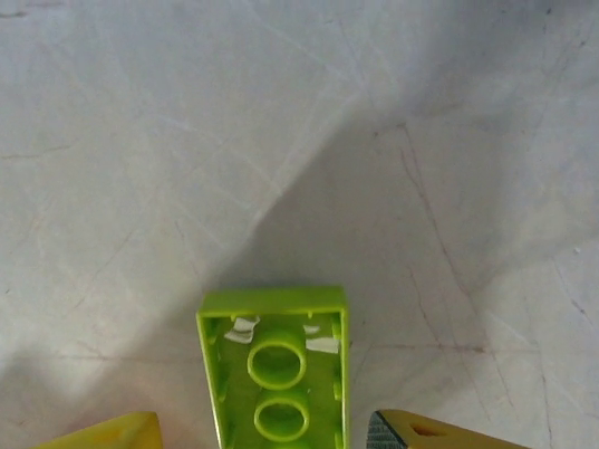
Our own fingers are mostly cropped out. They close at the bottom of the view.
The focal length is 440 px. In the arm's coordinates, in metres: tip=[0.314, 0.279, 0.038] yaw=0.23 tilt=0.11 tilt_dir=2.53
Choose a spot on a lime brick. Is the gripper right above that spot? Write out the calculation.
Lime brick: pixel (280, 419)
Going straight down, the gripper lands at: (267, 404)
Error right in the picture ≈ 0.003 m
Error up in the picture ≈ -0.006 m
Picture right, in the arm's axes = (cos(yaw), sin(yaw)) = (cos(0.23), sin(0.23)) = (0.974, 0.228)
Picture up, in the arm's axes = (-sin(yaw), cos(yaw)) = (-0.228, 0.974)
Move = error right · picture right + error up · picture up = 0.003 · (0.974, 0.228) + (-0.006) · (-0.228, 0.974) = (0.004, -0.005) m
Goal = tip + move = (0.314, 0.279) + (0.004, -0.005) = (0.318, 0.274) m
Distance to move = √(0.004² + (-0.005)²) = 0.006 m
Lined up (within 0.02 m)? 0.006 < 0.02, so yes
